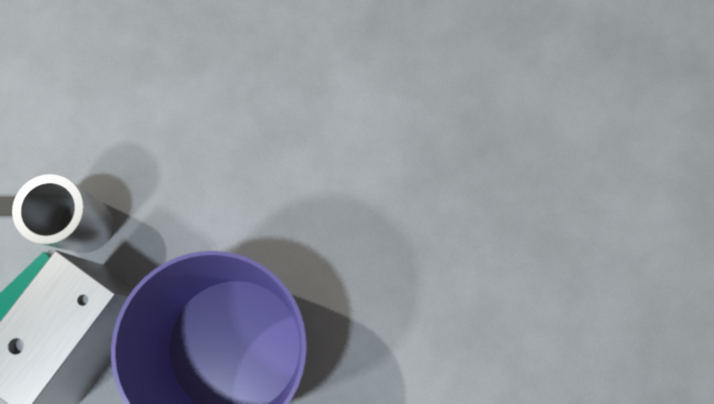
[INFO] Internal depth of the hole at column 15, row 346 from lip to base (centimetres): 0.6
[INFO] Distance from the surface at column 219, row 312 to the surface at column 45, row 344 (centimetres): 8.6
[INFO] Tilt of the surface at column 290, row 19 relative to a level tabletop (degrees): 0
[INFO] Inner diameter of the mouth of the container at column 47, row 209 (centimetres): 2.5
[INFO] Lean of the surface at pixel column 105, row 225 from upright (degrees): 3
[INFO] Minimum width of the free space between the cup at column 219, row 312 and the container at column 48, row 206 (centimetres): 4.7
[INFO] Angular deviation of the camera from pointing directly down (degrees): 11
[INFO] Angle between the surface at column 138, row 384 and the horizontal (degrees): 86
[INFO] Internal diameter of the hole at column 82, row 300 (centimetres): 0.5
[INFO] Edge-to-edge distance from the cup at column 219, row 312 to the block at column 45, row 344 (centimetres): 0.9
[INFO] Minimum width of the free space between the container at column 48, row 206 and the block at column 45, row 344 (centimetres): 0.7
